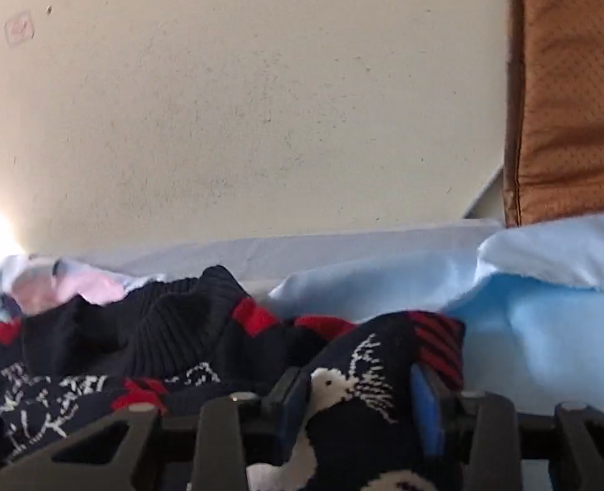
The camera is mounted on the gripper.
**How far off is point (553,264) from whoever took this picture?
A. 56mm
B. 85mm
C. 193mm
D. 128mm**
C

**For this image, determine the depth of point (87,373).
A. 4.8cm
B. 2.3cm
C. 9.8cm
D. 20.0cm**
D

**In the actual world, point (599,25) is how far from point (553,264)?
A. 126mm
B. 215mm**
A

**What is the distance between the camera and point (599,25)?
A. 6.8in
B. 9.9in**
A

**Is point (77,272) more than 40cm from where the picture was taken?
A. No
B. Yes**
A

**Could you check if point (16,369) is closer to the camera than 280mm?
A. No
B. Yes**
B

